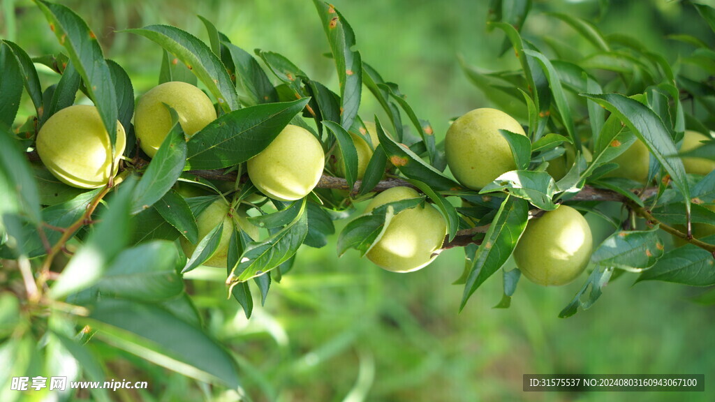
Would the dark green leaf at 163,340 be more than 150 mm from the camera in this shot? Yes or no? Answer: yes
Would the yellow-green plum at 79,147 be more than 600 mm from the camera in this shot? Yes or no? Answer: no
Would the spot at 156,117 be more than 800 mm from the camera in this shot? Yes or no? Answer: no
